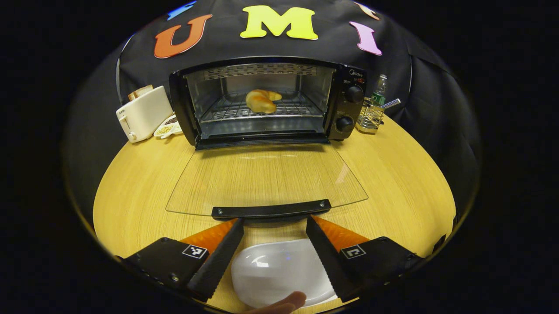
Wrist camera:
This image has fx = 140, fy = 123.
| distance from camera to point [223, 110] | 30.3 cm. |
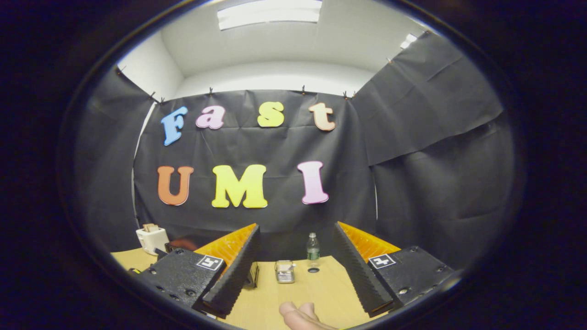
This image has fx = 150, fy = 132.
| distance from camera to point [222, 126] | 93.4 cm. |
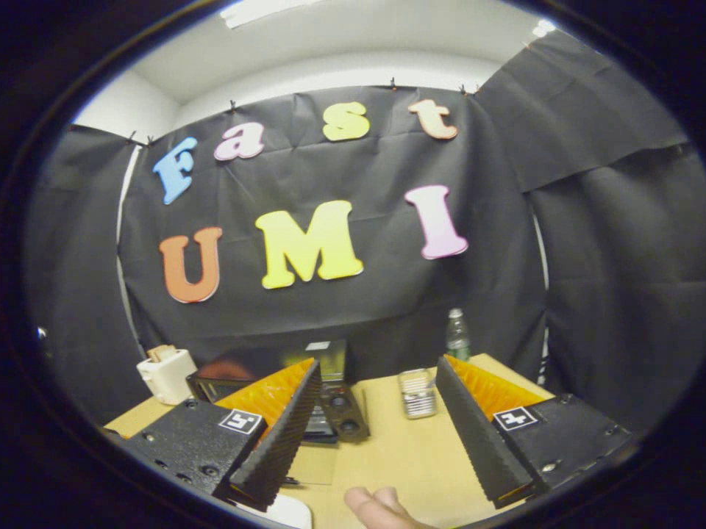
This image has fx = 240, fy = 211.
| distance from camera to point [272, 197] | 81.7 cm. |
